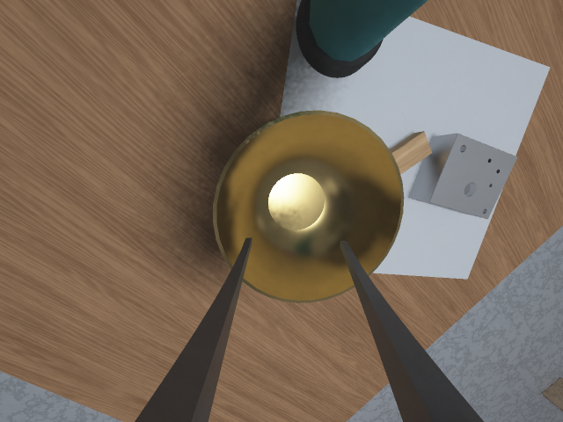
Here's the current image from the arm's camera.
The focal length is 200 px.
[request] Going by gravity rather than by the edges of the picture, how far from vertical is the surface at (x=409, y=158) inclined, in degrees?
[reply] 90 degrees
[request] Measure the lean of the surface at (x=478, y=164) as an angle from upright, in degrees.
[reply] 90 degrees
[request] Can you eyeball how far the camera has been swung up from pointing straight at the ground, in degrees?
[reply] 16 degrees
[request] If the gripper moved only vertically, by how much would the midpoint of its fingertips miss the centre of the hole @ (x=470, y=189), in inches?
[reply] 9 inches
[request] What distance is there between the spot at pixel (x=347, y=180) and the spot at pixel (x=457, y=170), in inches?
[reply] 5 inches
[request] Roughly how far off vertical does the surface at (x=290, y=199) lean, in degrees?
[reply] 90 degrees
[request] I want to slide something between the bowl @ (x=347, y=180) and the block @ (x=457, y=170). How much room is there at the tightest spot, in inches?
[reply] 3 inches
